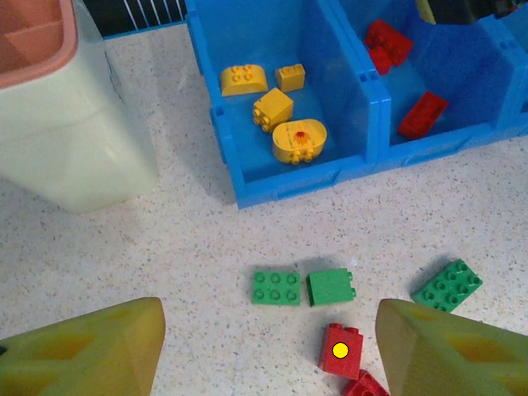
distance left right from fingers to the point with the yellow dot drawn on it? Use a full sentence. Measured left/right from the fingertips, the point with the yellow dot drawn on it sits 6.6 cm right.
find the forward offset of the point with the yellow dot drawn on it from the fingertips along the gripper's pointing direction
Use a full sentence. Measured along the approach axis, the fingertips are short of the point with the yellow dot drawn on it by 12.9 cm.
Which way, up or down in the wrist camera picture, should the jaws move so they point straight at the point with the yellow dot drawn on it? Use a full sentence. In image space, the end effector points at the point with the yellow dot drawn on it after moving down.
